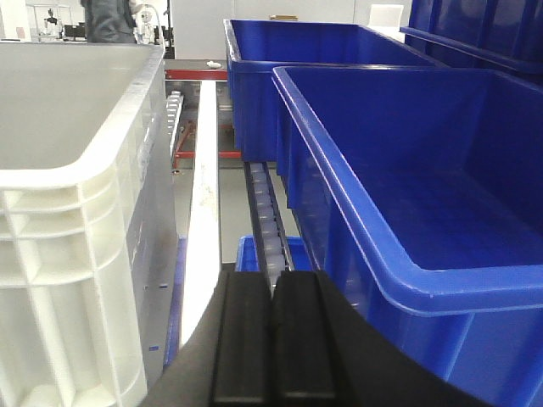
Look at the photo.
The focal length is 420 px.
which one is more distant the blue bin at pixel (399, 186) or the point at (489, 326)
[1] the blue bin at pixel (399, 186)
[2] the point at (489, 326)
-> [1]
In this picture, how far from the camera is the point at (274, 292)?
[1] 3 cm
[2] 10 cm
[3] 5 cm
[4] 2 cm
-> [2]
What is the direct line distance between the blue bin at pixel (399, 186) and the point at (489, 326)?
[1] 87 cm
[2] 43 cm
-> [2]
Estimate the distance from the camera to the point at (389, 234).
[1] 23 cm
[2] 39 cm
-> [1]
